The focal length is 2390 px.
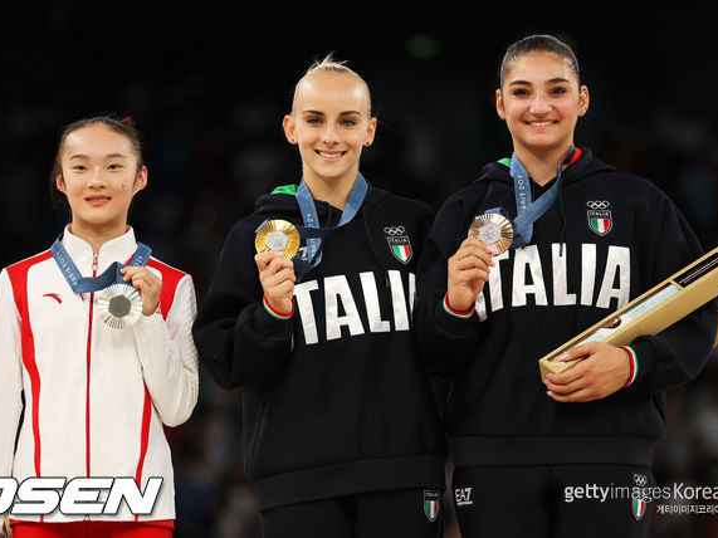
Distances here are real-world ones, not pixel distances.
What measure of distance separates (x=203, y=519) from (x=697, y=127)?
22.9ft

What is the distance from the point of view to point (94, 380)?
6443 millimetres

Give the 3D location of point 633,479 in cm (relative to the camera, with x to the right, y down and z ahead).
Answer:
(73, 56, 640)

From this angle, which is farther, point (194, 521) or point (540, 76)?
point (194, 521)

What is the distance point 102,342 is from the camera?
6525 mm

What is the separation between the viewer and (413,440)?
6.52 meters

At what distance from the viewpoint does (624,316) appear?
21.1 feet

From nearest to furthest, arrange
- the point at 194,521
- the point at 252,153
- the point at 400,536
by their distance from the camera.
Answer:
1. the point at 400,536
2. the point at 194,521
3. the point at 252,153

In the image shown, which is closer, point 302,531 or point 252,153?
point 302,531

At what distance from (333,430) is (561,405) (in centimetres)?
62

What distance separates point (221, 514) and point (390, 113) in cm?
734

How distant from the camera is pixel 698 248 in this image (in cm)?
677

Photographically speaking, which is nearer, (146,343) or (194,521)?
(146,343)

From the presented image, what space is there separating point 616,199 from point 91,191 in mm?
1486

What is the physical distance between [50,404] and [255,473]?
0.60 metres

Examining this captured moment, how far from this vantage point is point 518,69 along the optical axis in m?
6.83

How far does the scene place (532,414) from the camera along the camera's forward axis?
21.0ft

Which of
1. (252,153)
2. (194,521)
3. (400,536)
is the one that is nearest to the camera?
(400,536)

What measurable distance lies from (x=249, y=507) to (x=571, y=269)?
7538 mm

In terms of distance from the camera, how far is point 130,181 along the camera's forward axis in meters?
6.83

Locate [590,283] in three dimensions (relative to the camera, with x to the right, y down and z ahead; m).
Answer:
(0.63, 0.04, 6.54)

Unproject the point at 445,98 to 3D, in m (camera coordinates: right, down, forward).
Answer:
(0.76, -1.49, 20.86)

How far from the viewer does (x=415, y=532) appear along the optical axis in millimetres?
6352
